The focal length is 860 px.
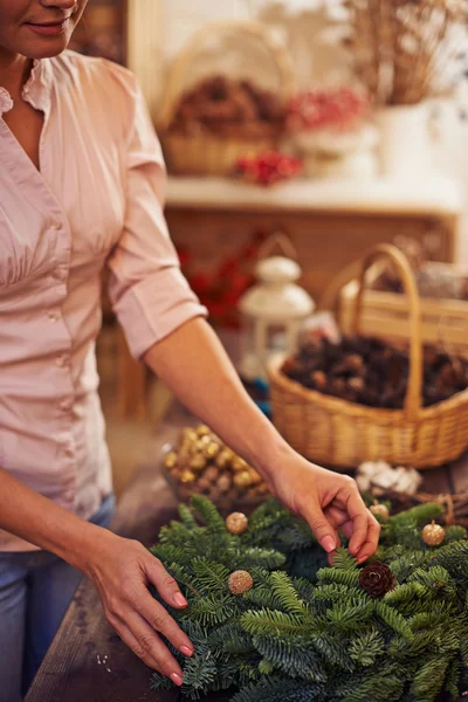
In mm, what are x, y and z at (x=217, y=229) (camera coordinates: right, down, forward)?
(-65, -466, 3297)

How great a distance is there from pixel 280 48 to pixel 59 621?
101 inches

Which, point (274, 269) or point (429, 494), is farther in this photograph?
point (274, 269)

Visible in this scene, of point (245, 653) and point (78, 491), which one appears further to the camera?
point (78, 491)

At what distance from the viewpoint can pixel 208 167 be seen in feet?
10.5

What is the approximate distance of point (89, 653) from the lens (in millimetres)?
1025

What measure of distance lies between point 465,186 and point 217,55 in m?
1.14

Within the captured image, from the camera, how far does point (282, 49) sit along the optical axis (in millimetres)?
3289

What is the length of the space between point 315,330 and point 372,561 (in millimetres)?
908

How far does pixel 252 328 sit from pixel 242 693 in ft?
4.30

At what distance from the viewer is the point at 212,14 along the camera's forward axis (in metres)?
3.48

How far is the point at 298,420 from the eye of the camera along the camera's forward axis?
1.60 m

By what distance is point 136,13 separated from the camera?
124 inches

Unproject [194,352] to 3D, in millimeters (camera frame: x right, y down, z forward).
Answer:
(-59, 3, 1292)

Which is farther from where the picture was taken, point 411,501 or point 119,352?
point 119,352

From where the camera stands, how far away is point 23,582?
1.27 meters

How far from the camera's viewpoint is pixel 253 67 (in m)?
3.50

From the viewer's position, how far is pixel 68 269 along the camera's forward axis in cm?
120

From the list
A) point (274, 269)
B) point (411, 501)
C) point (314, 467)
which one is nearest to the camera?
point (314, 467)

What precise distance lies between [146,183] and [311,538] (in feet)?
1.94

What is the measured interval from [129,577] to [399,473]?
584 millimetres

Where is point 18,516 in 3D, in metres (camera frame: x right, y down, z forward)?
(-0.26, 0.20, 1.05)

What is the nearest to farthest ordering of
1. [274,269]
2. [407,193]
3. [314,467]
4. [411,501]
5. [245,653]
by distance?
[245,653], [314,467], [411,501], [274,269], [407,193]
